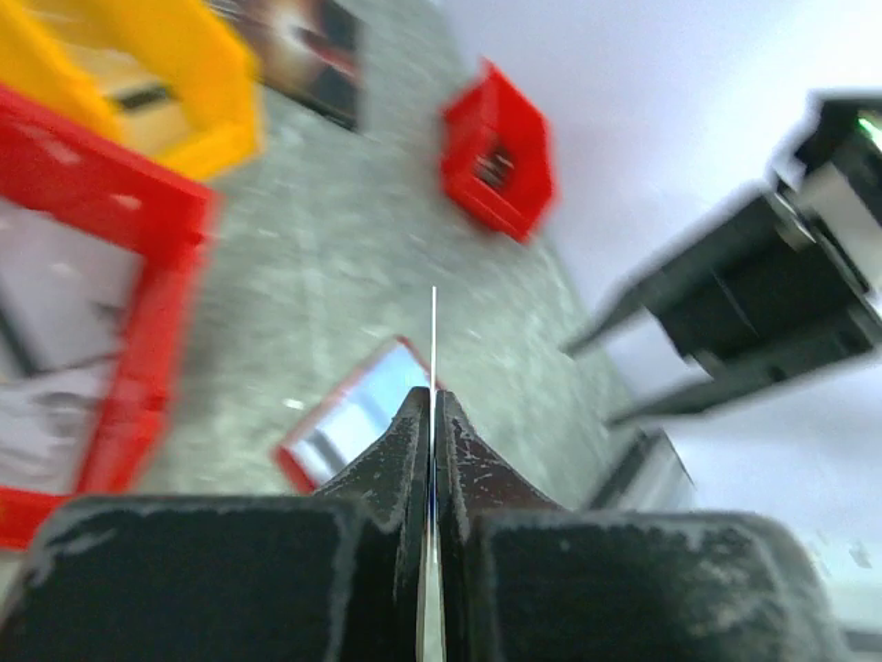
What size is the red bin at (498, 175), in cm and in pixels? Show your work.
Actual span ≈ 16.8 cm
Edges: (445, 108), (550, 201)
Apparent span = √((550 - 445)² + (201 - 108)²) = 140 px
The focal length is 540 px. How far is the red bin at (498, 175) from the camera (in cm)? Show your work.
Depth = focal length × actual span / apparent span = 540 × 16.8 / 140 = 64.8 cm
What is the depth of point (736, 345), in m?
0.284
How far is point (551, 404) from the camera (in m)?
0.589
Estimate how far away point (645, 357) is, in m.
0.729
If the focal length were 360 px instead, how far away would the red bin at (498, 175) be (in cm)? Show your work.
Depth = focal length × actual span / apparent span = 360 × 16.8 / 140 = 43.2 cm
